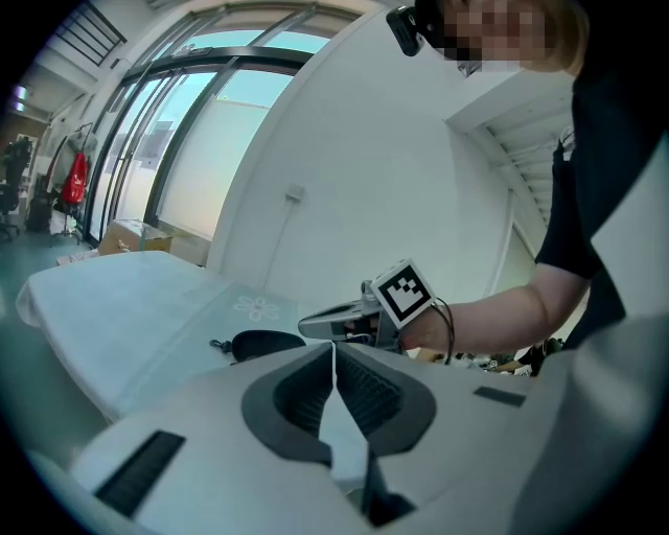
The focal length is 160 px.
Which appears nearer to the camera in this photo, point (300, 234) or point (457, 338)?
point (457, 338)

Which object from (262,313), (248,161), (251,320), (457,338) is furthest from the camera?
(248,161)

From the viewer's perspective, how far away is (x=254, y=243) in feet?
2.80

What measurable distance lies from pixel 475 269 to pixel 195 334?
1.77 m

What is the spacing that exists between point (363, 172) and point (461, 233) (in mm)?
899

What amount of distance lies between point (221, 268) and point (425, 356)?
5.541 feet

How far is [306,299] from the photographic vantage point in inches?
37.33

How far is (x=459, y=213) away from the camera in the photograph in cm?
101.0

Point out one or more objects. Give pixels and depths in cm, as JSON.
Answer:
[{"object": "dark hump", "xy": [262, 343], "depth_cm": 31.7}]

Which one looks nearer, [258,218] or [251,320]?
[251,320]

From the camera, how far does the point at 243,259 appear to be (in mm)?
857

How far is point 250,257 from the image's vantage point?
0.86 metres

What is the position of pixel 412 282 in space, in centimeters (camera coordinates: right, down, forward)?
(9.4, 2.0, 18.1)

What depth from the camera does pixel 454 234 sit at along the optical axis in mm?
1030

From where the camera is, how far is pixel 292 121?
755 millimetres

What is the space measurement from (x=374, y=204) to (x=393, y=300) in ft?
2.81

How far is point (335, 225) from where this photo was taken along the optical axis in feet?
2.95

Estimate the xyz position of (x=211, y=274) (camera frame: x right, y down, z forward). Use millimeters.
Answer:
(-531, 34, 578)
